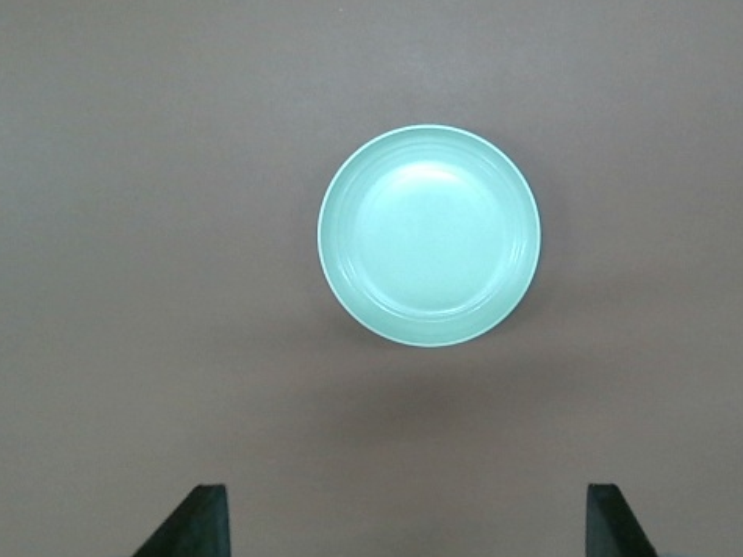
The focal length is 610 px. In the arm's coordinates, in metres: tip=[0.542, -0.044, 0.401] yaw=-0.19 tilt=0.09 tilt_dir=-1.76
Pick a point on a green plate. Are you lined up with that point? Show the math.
Green plate: at (430, 218)
Going straight down, the gripper lands at: (436, 256)
Offset right in the image ≈ -0.004 m
Offset up in the image ≈ 0.035 m
Image right, in the arm's axes = (cos(yaw), sin(yaw)) = (cos(-0.19), sin(-0.19)) = (0.982, -0.189)
Image up, in the arm's axes = (-sin(yaw), cos(yaw)) = (0.189, 0.982)
Move = offset right * image right + offset up * image up = -0.004 * (0.982, -0.189) + 0.035 * (0.189, 0.982) = (0.003, 0.035) m
New position = tip + move = (0.542, -0.044) + (0.003, 0.035) = (0.545, -0.009) m
Length of the move = sqrt(0.003^2 + 0.035^2) = 0.035 m
Lined up (within 0.02 m)? 0.035 >= 0.02, so no
